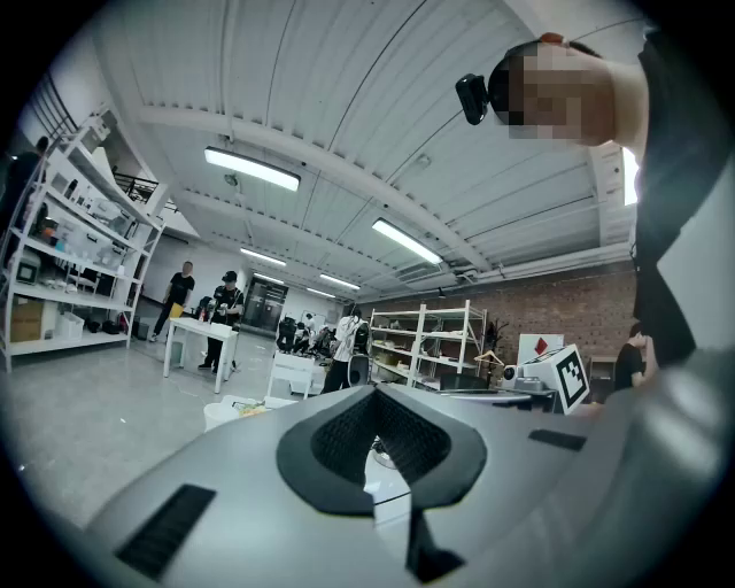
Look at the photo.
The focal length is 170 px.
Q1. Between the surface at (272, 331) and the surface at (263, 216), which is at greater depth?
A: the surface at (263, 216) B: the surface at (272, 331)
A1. B: the surface at (272, 331)

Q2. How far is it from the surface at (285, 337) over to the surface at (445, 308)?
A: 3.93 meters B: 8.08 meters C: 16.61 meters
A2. A: 3.93 meters

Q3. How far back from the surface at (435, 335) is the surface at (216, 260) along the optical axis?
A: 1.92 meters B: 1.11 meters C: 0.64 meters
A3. B: 1.11 meters

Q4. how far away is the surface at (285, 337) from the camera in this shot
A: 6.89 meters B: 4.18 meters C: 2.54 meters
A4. B: 4.18 meters

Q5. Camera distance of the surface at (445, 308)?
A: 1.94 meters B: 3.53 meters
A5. B: 3.53 meters

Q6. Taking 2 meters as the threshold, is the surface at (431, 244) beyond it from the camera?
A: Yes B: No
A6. A: Yes

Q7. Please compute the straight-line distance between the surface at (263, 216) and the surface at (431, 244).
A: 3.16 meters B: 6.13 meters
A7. A: 3.16 meters

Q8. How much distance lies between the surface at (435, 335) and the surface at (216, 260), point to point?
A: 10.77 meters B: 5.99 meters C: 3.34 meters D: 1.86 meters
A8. B: 5.99 meters

